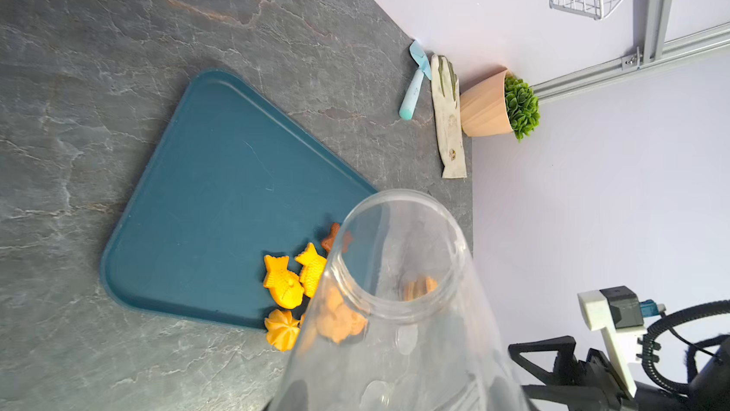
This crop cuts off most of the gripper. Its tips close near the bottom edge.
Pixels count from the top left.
Does the blue tray at (x=206, y=190) appear on the left or right relative to the tool tip?

left

Going 460 millimetres along the direction the fingers point: short of the blue tray at (x=206, y=190) still? Answer yes or no.

no

Looking at this frame, should the TCP go left to align with the cookies at (x=287, y=279)? Answer yes or no.

yes

